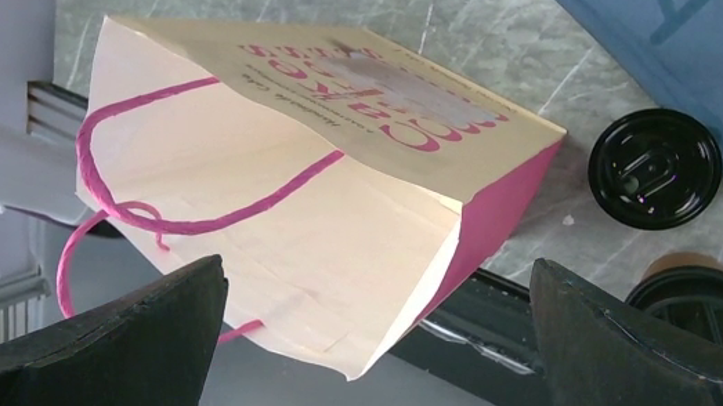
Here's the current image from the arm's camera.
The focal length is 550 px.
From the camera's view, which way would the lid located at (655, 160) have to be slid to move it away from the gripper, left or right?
right
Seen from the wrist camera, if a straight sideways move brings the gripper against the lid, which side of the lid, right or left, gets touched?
left
